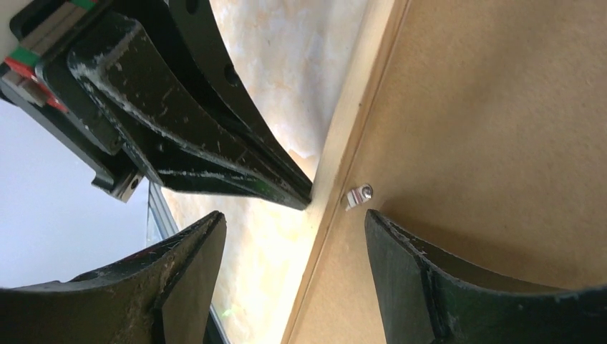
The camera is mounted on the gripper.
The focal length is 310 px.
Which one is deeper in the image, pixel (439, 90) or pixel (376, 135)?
pixel (376, 135)
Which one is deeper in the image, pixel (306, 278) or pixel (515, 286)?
pixel (306, 278)
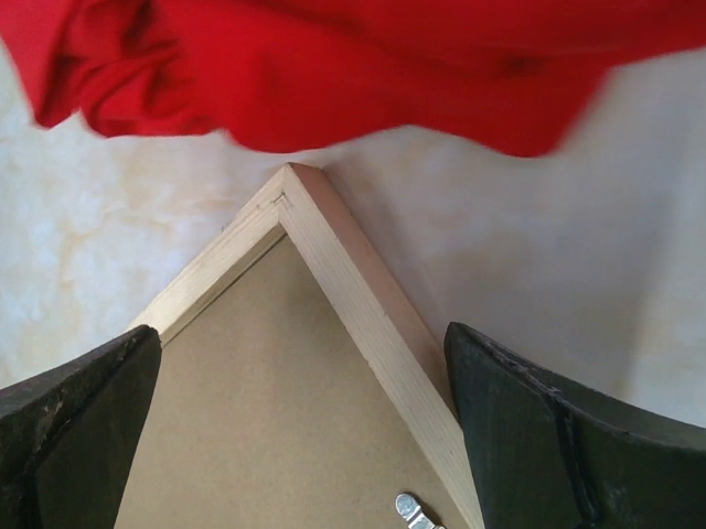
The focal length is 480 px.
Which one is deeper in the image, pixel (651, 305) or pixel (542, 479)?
pixel (651, 305)
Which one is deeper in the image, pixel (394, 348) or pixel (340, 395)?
pixel (340, 395)
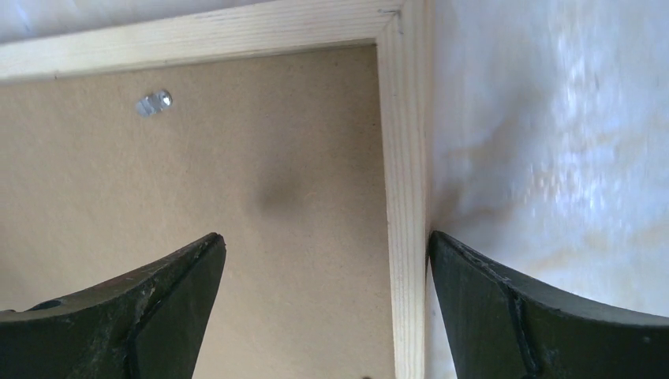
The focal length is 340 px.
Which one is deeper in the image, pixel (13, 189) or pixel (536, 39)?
pixel (13, 189)
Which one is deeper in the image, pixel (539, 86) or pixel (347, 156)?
pixel (347, 156)
